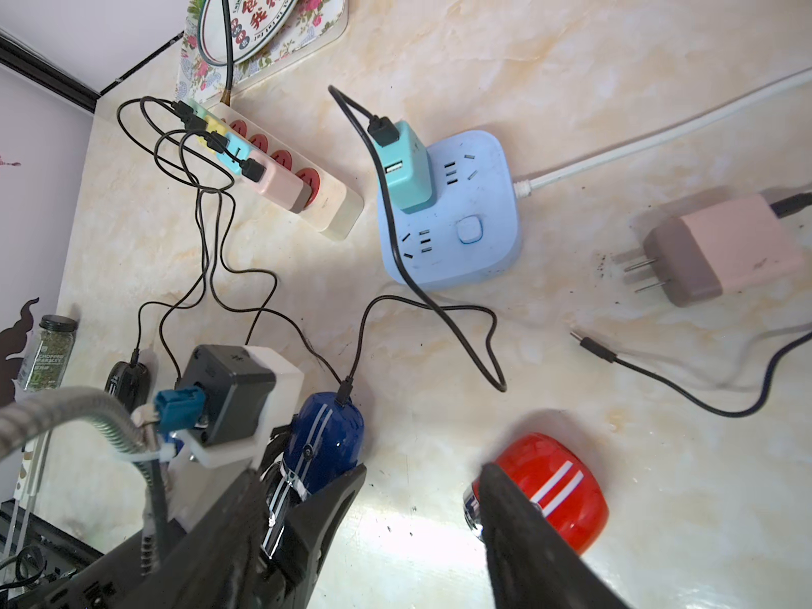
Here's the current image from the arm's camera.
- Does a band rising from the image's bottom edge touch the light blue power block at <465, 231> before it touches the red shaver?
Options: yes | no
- no
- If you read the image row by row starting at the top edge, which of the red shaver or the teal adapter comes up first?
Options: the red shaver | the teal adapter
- the teal adapter
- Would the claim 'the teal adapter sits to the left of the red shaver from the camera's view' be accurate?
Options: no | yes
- yes
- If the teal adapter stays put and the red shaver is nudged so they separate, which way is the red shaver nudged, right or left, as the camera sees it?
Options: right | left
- right
